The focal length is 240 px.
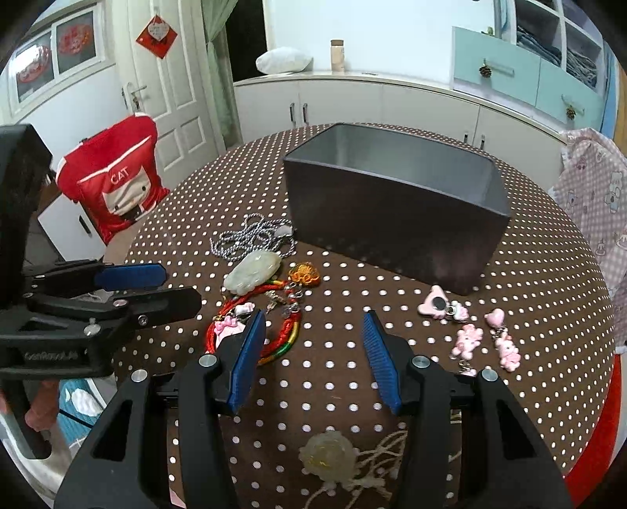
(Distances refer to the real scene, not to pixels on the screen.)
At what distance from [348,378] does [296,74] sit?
1225 millimetres

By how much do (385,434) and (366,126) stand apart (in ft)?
0.72

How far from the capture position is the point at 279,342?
12.5cm

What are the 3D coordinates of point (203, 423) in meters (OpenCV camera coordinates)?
(-0.028, 0.043, 0.047)

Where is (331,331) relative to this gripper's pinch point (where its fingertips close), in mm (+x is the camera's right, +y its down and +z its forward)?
(9, 7, 3)

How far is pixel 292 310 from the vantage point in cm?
13.7

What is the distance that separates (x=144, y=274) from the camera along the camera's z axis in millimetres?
148

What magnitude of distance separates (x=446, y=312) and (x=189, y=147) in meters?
2.14

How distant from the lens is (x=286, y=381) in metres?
0.11

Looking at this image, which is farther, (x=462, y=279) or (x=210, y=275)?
(x=210, y=275)

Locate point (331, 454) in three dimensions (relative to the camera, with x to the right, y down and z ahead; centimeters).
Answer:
(0.9, 9.2, 8.4)

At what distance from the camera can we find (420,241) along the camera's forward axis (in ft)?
0.43

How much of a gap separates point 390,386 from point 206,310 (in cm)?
12.2

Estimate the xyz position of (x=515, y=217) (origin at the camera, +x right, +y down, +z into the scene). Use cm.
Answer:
(22.4, -4.2, 19.5)

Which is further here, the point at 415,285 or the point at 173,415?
the point at 415,285

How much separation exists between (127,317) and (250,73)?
8.001ft

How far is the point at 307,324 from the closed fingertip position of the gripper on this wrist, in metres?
0.009

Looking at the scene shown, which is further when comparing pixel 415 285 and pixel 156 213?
pixel 156 213

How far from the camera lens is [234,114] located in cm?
209.0

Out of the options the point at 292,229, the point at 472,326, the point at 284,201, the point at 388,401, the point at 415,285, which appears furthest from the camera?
the point at 284,201

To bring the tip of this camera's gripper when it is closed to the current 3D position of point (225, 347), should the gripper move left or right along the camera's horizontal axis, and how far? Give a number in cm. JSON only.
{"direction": "left", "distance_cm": 3.5}

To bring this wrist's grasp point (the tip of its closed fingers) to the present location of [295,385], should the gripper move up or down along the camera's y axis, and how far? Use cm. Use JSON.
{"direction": "down", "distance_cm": 3.0}

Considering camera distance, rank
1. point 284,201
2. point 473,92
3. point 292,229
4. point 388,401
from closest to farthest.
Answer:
point 388,401 → point 292,229 → point 284,201 → point 473,92

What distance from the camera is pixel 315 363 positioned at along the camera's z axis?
0.12 metres

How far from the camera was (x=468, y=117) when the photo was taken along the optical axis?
2.084 feet

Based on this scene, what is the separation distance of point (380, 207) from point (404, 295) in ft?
0.19

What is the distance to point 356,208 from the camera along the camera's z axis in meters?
0.14
